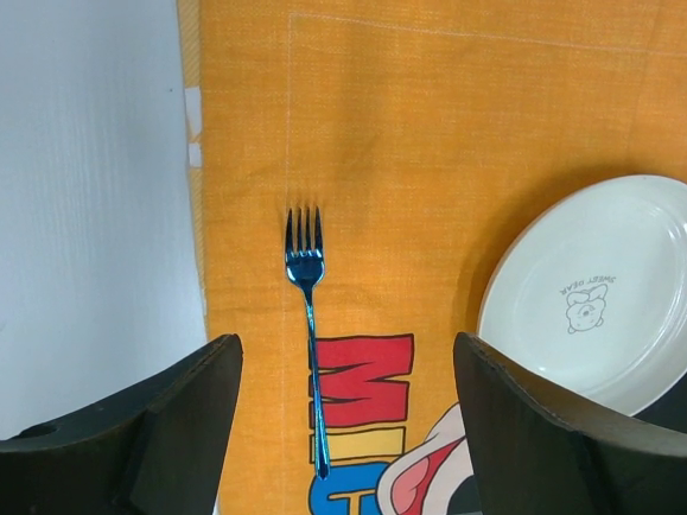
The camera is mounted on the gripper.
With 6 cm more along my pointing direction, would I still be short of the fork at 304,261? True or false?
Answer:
true
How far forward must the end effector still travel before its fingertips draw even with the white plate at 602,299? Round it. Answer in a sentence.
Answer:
The gripper's remaining advance to be level with the white plate at 602,299 is 5 in.
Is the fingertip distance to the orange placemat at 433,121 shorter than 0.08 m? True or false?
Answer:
false
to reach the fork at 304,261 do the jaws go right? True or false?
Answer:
false
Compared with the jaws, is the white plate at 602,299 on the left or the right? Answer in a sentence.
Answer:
To center on the white plate at 602,299, the arm must translate right.
